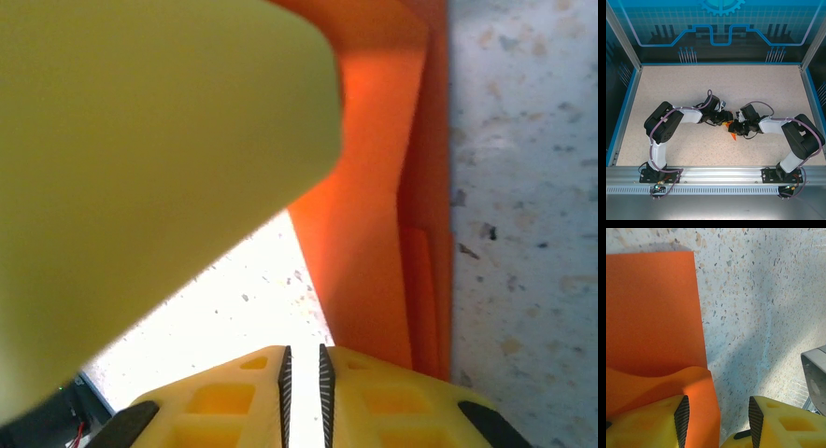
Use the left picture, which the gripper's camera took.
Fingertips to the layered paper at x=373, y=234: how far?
39 millimeters.
